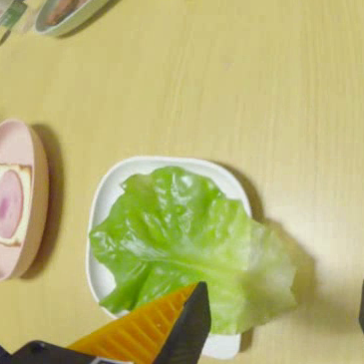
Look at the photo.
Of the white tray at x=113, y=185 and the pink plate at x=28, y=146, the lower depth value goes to the white tray.
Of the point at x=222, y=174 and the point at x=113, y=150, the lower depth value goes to the point at x=222, y=174.
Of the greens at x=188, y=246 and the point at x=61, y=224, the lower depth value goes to the greens at x=188, y=246.
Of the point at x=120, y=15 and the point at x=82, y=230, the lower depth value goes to the point at x=82, y=230.
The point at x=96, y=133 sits 322 mm from the camera.
